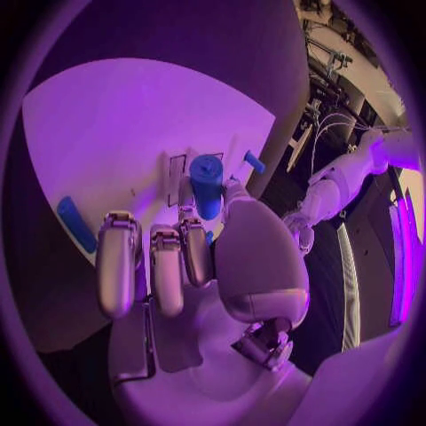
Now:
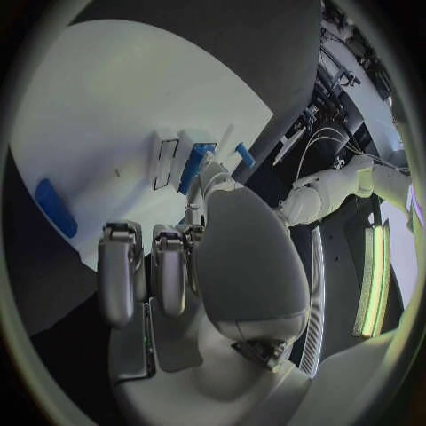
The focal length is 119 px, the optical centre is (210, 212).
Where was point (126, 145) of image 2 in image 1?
[139, 166]
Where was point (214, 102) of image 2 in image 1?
[214, 116]
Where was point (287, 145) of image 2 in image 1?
[297, 148]
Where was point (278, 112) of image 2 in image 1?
[279, 115]
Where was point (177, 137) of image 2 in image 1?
[183, 152]
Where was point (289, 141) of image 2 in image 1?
[299, 143]
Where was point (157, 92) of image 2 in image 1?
[161, 115]
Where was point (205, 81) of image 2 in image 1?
[202, 98]
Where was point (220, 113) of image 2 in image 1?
[222, 125]
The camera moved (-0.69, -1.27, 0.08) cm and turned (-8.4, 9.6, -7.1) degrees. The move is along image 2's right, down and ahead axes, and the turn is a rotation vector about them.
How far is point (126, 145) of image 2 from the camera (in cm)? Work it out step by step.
In image 1: (139, 166)
Lens distortion: too large to triangulate
Estimated depth ~ 7.8 cm
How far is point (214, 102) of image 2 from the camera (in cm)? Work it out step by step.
In image 1: (214, 116)
Lens distortion: too large to triangulate
Estimated depth ~ 11.1 cm
